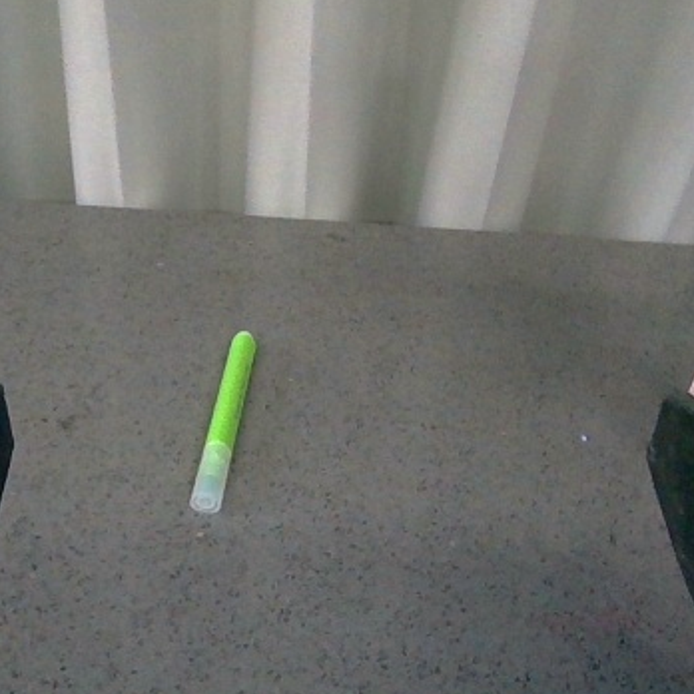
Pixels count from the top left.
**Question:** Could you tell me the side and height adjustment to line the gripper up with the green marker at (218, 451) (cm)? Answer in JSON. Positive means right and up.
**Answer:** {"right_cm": -2.6, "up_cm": -23.2}

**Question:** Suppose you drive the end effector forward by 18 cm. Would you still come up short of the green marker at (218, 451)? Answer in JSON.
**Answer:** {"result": true}

